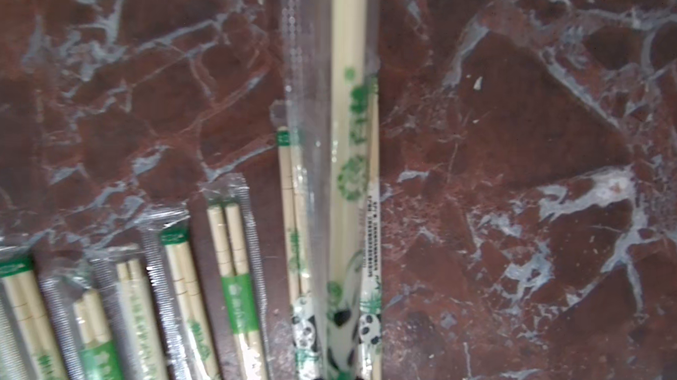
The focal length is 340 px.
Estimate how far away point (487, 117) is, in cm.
16.0
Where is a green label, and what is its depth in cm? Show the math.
Position in the image: (236, 287)
Endpoints: (235, 276), (245, 332)
Apparent size = sqrt((245 - 235)**2 + (332 - 276)**2) = 57 px
Physical size ~ 2.6 cm
Distance = focal length * physical size / apparent size = 340 * 2.6 / 57 = 15.5 cm
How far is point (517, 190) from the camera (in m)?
0.17
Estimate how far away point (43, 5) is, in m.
0.14
